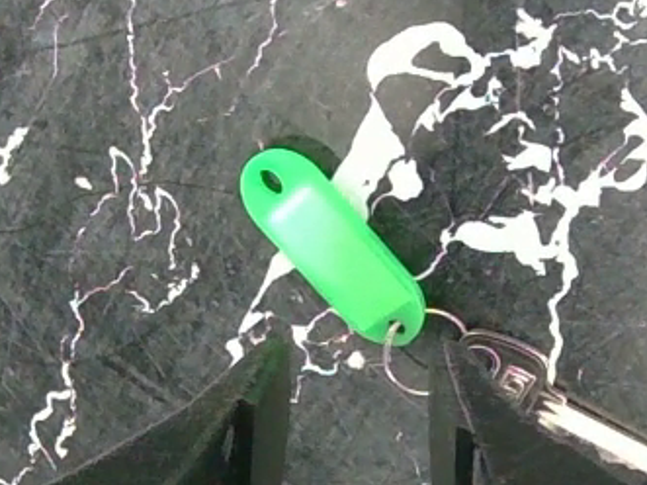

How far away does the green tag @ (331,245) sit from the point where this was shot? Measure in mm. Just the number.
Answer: 165
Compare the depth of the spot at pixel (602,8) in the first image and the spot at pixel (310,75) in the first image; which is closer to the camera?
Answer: spot at pixel (602,8) in the first image
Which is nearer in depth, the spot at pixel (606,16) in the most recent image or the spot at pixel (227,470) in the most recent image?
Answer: spot at pixel (227,470) in the most recent image
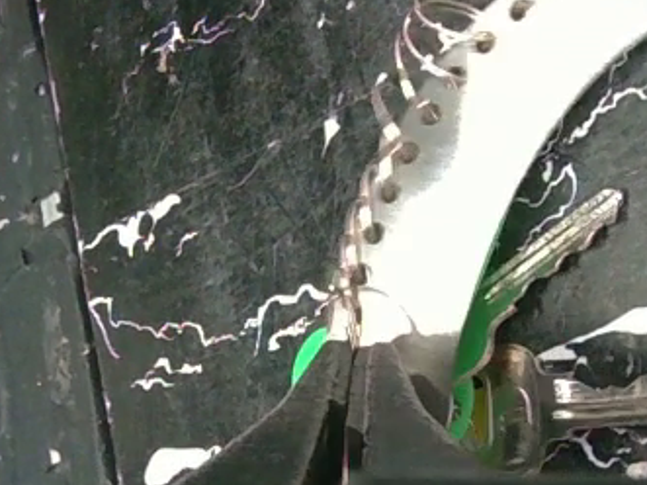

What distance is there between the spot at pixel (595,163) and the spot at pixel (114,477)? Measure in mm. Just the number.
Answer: 164
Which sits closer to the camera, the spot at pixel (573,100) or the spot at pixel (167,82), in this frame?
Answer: spot at pixel (573,100)
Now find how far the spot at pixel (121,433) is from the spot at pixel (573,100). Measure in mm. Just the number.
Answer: 155
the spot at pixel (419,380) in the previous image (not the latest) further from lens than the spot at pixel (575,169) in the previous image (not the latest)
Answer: yes
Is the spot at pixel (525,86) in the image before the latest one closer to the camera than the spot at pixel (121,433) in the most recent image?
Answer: yes
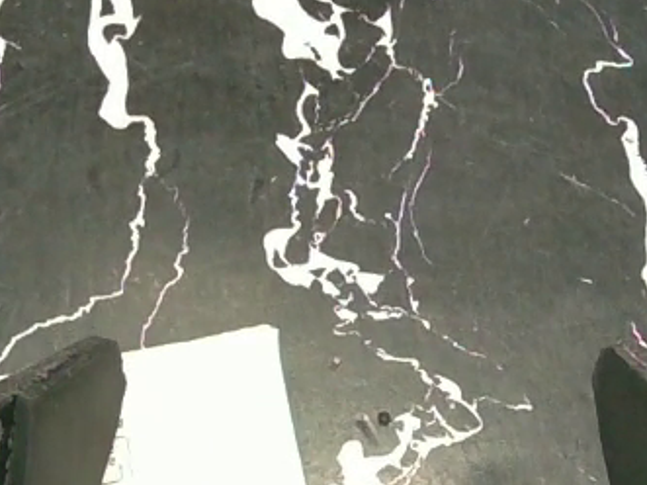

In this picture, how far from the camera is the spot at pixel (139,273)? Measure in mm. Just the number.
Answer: 211
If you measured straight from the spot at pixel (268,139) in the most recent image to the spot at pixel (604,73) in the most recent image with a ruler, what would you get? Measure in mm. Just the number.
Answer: 102
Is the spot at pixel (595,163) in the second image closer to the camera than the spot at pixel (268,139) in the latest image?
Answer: yes
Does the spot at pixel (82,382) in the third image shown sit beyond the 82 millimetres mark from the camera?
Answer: yes
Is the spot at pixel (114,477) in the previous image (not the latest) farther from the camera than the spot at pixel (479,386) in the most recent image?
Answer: yes
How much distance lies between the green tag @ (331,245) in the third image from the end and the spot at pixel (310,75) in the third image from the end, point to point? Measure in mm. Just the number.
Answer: 34
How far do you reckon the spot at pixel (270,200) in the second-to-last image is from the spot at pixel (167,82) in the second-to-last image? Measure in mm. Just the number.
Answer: 50
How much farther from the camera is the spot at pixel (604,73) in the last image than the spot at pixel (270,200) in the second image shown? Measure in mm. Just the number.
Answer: 42
